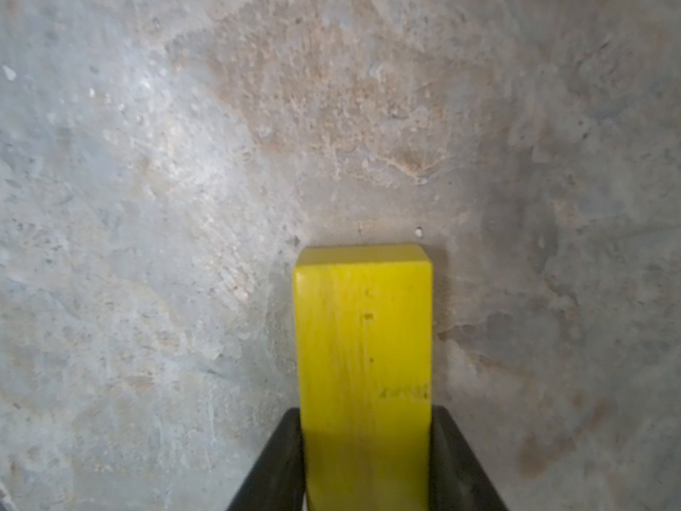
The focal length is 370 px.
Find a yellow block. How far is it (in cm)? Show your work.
Pixel: (360, 290)
Endpoints: (299, 384), (430, 384)
Size in pixels = 430 - 299 = 131 px
Actual size ≈ 2.8 cm
Distance = focal length * actual size / size in pixels = 370 * 2.8 / 131 = 7.9 cm
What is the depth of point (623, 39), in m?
0.09
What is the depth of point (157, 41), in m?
0.09
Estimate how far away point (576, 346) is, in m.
0.10
